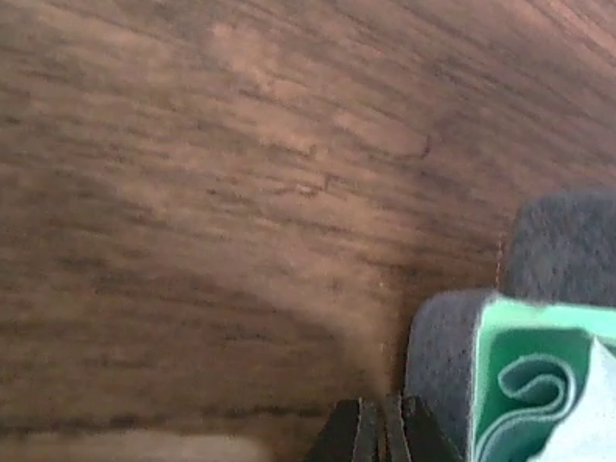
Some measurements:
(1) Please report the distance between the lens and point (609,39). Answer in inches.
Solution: 6.4 inches, roughly.
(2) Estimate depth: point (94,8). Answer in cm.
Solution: I'd estimate 8.1 centimetres.
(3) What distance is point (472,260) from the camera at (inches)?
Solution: It's about 4.7 inches away.
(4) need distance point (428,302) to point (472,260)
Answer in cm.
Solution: They're about 1.9 centimetres apart.
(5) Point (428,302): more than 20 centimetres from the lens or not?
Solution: No.
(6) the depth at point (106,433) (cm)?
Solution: Its depth is about 7.9 centimetres.
